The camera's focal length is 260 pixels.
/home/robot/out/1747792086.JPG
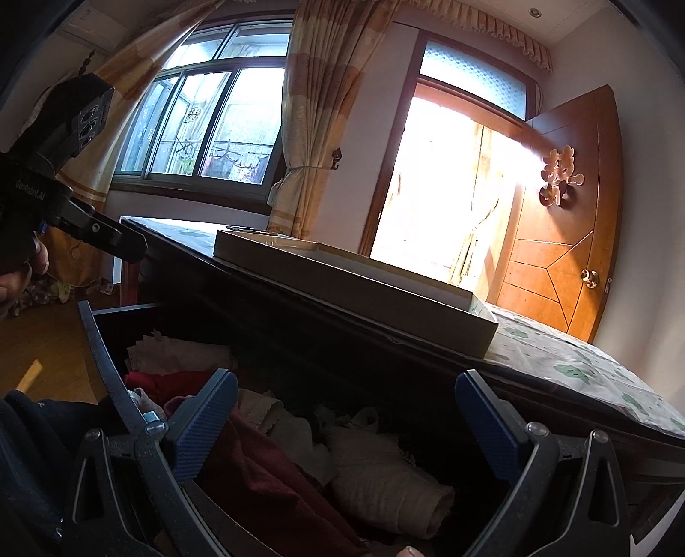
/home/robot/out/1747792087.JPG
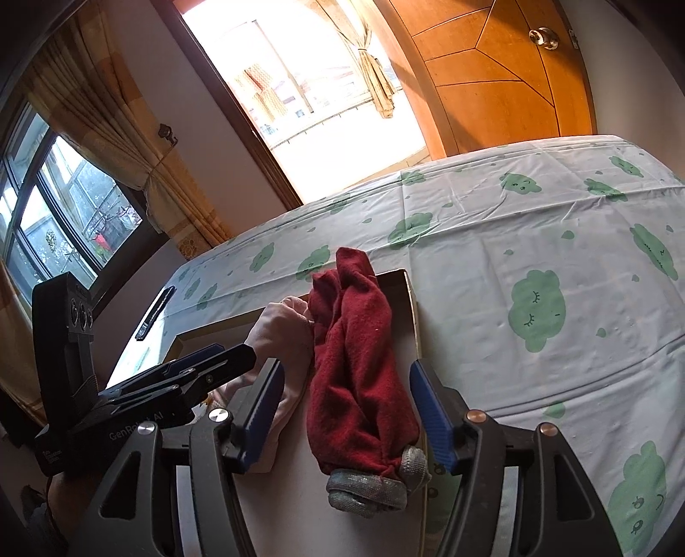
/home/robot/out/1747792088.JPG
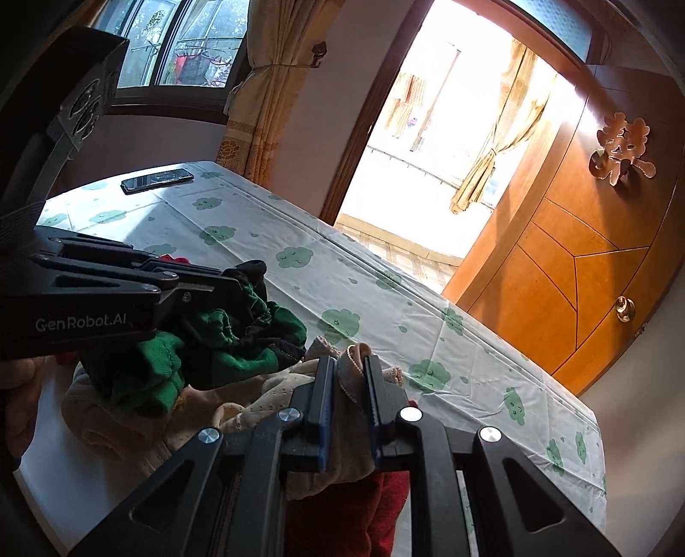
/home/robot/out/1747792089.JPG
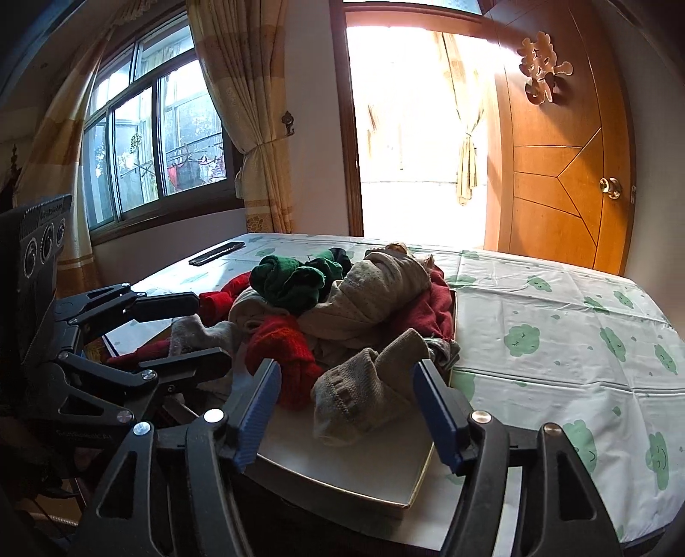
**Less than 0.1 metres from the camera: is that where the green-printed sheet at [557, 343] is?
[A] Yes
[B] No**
[B]

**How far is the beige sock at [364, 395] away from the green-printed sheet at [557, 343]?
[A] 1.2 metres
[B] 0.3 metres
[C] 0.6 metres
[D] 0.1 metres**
[B]

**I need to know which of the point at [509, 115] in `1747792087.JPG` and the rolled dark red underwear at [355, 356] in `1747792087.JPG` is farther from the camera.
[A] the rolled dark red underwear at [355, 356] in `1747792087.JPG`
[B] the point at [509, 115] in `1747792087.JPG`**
[B]

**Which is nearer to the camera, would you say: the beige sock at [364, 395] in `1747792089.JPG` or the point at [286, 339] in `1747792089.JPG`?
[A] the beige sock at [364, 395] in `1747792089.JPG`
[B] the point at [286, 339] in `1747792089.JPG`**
[A]

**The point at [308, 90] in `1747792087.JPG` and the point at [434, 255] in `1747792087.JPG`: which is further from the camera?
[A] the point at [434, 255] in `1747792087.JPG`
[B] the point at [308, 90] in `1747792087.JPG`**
[B]

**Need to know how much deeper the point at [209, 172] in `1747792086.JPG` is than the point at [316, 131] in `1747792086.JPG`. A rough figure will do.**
0.2 metres

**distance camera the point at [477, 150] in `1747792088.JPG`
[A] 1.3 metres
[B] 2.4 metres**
[B]

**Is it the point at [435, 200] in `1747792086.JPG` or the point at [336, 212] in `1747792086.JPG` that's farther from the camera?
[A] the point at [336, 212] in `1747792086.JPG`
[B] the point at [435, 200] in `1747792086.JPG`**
[B]

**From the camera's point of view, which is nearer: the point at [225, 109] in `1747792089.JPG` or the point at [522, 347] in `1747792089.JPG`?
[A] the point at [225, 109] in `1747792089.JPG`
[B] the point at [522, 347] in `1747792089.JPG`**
[B]

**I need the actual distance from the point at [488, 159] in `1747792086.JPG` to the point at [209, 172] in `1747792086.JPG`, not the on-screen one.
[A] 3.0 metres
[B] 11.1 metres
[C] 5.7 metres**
[A]

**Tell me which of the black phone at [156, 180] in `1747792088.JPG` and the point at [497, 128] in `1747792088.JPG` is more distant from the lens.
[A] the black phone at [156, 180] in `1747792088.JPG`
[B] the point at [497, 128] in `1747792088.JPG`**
[B]

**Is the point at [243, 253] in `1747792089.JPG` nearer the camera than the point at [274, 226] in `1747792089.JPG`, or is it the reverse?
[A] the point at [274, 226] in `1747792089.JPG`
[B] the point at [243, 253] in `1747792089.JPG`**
[B]

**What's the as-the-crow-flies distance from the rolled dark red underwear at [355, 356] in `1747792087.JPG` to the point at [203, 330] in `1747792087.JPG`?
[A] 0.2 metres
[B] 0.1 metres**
[A]

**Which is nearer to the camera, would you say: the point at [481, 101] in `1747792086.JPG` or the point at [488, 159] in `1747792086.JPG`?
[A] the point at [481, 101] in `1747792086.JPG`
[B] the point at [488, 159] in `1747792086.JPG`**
[A]

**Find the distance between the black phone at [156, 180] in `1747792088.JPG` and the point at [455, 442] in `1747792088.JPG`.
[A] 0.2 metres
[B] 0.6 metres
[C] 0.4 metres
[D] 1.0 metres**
[B]

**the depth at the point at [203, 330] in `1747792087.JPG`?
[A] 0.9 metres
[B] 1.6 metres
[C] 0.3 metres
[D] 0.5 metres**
[C]

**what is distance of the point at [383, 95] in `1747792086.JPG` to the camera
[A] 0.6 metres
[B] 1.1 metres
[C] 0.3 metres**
[B]

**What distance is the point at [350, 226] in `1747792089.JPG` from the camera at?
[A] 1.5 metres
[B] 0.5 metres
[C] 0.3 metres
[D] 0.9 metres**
[A]

